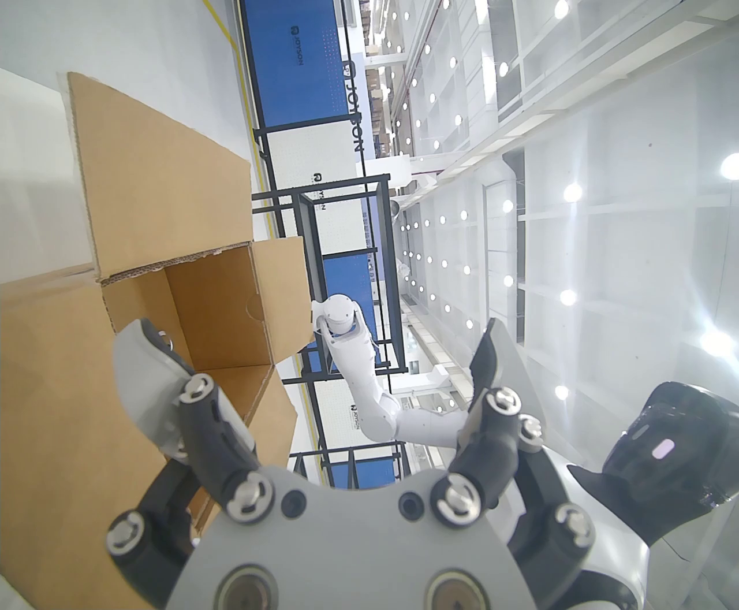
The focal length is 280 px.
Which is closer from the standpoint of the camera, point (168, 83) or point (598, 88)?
point (168, 83)

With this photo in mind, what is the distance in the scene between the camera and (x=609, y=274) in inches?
136.54

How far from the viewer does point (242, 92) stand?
8.512 feet

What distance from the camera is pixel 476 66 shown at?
4812 mm

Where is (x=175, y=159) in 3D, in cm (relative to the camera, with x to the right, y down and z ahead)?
(-15.2, -12.9, 22.8)

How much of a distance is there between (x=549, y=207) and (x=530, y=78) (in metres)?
1.98

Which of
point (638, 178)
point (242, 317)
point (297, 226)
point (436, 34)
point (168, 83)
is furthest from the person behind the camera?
point (436, 34)

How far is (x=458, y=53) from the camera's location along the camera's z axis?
5084 millimetres

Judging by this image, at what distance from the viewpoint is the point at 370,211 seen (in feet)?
9.99

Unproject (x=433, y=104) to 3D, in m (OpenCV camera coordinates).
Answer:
(1.866, -4.777, 6.252)

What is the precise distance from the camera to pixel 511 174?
4901 mm

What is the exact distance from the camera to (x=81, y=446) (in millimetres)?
133

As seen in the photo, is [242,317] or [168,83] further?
[168,83]

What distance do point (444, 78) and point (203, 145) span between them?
7615 mm

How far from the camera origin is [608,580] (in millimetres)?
307

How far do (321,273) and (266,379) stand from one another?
0.99 meters

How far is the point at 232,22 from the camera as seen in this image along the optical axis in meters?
2.45

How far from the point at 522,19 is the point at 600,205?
3.06 meters

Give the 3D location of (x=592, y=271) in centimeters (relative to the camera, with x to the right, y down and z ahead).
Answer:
(331.1, -53.0, 368.5)

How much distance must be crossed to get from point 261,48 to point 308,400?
3898 millimetres

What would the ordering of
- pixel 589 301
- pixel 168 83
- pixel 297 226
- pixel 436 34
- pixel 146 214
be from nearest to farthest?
pixel 146 214
pixel 297 226
pixel 168 83
pixel 589 301
pixel 436 34

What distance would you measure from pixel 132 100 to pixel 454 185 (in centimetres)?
732.4

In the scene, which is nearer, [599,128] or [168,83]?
[168,83]
